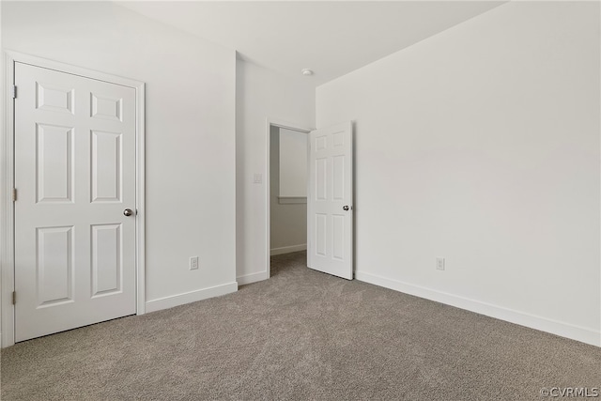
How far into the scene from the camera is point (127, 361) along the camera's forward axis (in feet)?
5.68

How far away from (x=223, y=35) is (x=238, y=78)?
563mm

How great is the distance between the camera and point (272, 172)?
16.7 ft

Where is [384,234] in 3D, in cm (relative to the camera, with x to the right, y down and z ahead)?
(99, 40, 325)

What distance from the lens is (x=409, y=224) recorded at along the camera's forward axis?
3.00 metres

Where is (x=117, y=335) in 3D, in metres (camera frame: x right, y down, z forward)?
(-1.36, 1.01, 2.05)

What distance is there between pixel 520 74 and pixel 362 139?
1.62 meters

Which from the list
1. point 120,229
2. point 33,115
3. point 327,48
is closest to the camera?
point 33,115

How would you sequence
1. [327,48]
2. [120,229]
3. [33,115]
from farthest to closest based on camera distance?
[327,48]
[120,229]
[33,115]

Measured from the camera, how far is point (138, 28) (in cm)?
244

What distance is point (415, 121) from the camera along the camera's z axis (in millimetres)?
2955

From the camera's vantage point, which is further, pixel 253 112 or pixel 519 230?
pixel 253 112

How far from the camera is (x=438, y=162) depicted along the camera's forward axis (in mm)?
2770

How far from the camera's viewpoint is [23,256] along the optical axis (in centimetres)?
196

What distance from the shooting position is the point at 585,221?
78.3 inches

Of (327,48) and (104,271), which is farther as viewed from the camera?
(327,48)

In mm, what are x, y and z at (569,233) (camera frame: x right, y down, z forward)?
(1998, 244, 2051)

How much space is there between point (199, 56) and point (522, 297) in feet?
12.0

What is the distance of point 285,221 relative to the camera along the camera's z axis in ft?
17.1

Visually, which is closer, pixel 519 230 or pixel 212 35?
pixel 519 230

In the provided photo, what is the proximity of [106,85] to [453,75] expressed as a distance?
3.09m

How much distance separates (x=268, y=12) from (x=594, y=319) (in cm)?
346

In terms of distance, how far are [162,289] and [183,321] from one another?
455 millimetres
